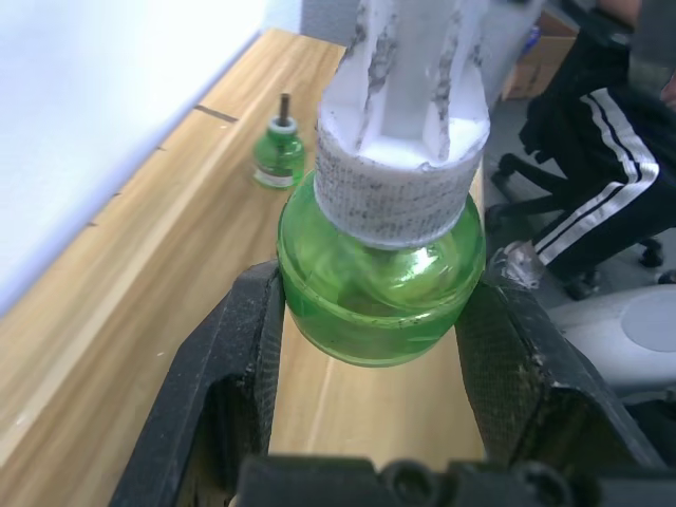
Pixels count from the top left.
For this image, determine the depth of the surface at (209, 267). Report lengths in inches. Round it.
11 inches
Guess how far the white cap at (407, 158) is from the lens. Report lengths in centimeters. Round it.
6 centimeters
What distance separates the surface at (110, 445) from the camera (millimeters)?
209 millimeters
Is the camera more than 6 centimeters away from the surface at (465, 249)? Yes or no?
Yes
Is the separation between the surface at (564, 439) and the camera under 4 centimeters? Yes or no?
No
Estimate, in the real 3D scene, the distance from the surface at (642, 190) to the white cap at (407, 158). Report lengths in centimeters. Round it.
103 centimeters
